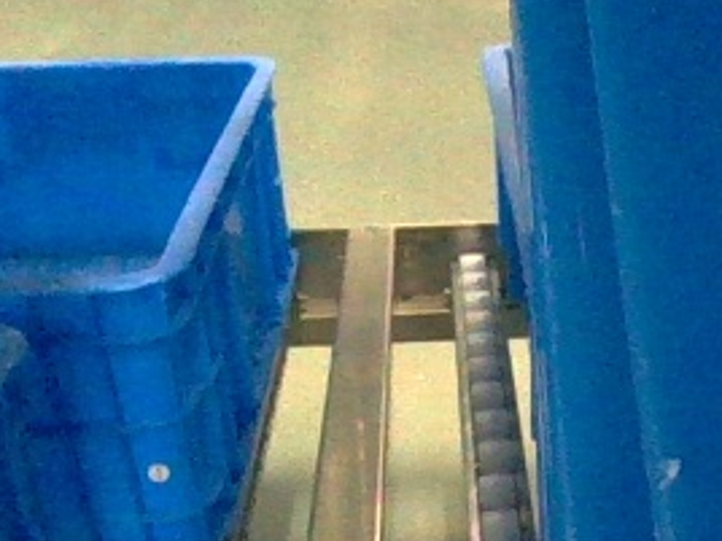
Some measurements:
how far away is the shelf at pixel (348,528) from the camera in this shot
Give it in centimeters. That's 59.3 cm.
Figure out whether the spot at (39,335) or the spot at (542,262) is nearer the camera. The spot at (542,262), I think.
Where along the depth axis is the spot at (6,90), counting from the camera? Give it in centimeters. Estimated at 91.2 cm.
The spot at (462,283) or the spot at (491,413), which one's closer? the spot at (491,413)
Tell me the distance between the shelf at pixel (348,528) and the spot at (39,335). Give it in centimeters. About 18.7 cm apart.
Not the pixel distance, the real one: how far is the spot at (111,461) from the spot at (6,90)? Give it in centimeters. roughly 44.5 cm
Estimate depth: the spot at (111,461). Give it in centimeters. Maybe 55.6 cm.
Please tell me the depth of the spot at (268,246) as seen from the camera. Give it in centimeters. Roughly 81.2 cm.
